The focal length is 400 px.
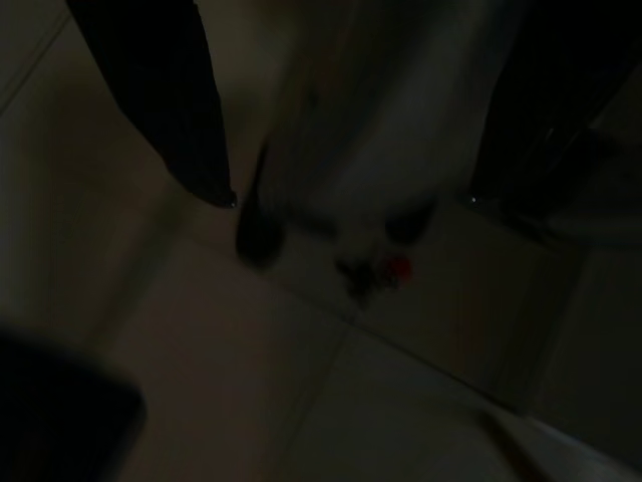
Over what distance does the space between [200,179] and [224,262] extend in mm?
537

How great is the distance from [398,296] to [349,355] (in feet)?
0.405

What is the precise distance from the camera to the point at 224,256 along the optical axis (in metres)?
0.613

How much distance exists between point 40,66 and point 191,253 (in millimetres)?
365

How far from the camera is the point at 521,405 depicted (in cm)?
59.9

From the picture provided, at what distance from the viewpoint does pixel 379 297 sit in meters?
0.638

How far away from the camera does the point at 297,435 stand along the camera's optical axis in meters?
0.621

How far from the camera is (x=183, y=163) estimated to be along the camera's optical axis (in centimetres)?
8.6

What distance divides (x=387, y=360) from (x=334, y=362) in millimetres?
87

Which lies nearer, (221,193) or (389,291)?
(221,193)

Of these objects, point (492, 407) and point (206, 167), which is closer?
point (206, 167)

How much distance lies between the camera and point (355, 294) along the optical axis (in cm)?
63.3

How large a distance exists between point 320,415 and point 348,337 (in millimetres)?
130

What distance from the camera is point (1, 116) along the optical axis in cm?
58.7

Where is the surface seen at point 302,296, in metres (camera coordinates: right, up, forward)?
(-0.030, -0.078, 0.623)

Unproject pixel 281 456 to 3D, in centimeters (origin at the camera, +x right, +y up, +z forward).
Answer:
(-6.3, -32.9, 61.9)

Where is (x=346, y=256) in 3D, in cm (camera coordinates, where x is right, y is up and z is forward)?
(4.0, -1.5, 63.2)

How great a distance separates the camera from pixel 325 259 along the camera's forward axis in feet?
2.061

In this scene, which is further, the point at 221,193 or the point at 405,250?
the point at 405,250

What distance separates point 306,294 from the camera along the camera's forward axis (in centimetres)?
62.4

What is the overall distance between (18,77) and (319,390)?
664 mm
